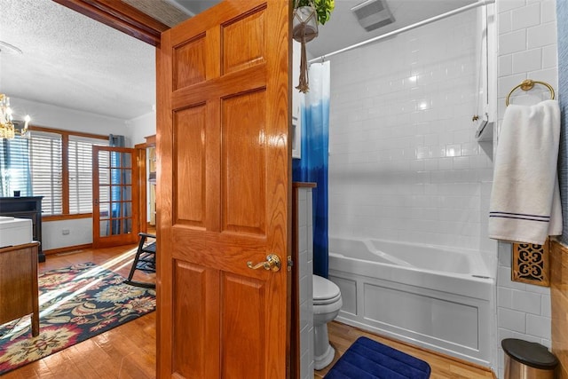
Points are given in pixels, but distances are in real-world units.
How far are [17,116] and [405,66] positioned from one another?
5551mm

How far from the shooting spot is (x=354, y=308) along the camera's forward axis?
212cm

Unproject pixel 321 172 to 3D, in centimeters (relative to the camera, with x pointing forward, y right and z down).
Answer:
(202, 31, -14)

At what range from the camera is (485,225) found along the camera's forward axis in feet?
7.06

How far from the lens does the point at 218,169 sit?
1158mm

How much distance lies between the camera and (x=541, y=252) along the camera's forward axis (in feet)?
4.05

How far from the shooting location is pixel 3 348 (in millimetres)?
1812

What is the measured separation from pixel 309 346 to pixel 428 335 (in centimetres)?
111

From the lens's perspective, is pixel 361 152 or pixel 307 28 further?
pixel 361 152

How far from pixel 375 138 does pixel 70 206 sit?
5293 millimetres

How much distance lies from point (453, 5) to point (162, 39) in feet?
7.78

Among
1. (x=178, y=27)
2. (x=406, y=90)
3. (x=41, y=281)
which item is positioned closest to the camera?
(x=178, y=27)

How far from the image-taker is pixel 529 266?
1265mm

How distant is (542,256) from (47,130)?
6196mm

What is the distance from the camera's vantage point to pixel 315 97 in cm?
211

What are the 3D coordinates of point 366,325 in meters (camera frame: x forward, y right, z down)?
(2.05, 0.68, 1.12)

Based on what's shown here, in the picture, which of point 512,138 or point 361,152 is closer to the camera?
point 512,138

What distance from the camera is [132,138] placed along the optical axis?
5137 mm

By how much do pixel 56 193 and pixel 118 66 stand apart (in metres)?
2.93

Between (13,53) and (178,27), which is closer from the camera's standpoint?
(178,27)

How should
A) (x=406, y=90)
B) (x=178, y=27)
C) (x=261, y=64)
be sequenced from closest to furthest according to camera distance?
1. (x=261, y=64)
2. (x=178, y=27)
3. (x=406, y=90)

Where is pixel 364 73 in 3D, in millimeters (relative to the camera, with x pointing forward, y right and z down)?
(2828, 913, -1322)

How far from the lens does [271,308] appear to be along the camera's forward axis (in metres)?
1.02
